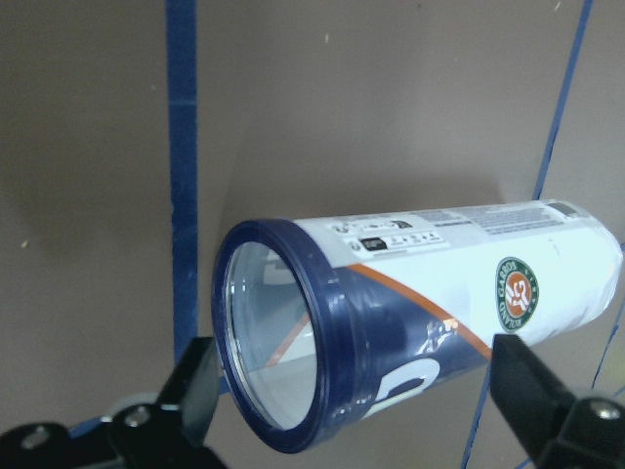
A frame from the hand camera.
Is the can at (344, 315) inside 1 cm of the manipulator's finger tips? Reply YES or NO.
NO
